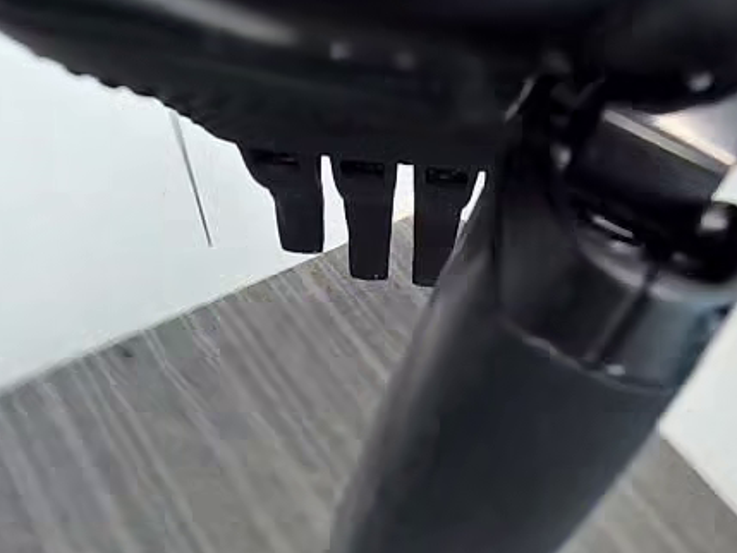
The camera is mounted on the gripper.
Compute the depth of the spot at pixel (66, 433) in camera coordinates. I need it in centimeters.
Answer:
About 70.0 centimeters from the camera.
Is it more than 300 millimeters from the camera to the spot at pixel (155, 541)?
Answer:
Yes
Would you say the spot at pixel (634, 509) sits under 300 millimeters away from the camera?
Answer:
No
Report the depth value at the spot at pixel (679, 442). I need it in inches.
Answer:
Maybe 25.4 inches.
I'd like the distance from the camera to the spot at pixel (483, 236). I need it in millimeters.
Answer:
Roughly 57 millimeters.
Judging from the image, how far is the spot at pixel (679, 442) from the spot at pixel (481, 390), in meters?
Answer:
The distance is about 0.746 meters.
